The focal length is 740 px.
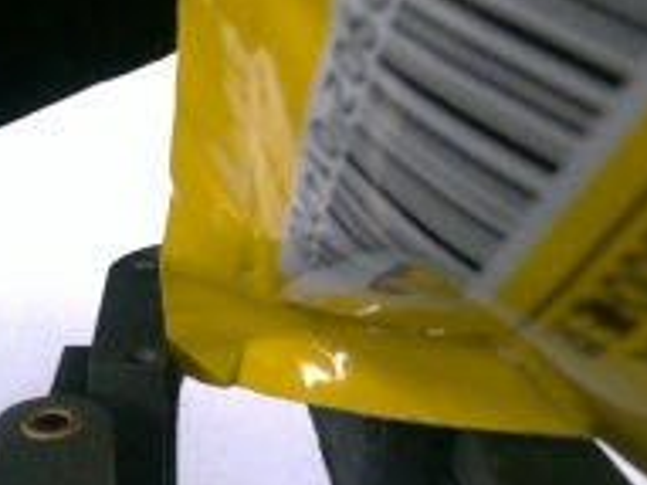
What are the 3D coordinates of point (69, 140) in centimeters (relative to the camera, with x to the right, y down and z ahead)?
(-12.6, -5.1, 35.2)

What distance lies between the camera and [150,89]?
1.221 feet

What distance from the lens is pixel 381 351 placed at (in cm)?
7.1

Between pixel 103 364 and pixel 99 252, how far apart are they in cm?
22.7

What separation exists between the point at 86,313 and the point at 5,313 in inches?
1.40

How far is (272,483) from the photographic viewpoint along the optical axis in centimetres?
21.7

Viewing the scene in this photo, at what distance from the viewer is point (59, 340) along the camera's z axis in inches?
10.29

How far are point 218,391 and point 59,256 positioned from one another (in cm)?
10.1

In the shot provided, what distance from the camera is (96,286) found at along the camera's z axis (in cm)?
27.9

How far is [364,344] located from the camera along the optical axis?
0.072 metres

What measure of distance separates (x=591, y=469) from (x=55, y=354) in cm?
22.4

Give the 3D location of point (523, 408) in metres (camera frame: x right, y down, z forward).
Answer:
(0.017, 0.015, 0.068)

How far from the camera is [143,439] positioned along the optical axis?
0.076 metres

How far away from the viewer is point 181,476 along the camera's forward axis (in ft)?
0.724

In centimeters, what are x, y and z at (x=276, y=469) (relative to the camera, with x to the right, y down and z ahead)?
(-1.5, 6.8, 22.0)

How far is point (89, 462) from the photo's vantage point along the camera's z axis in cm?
6.3
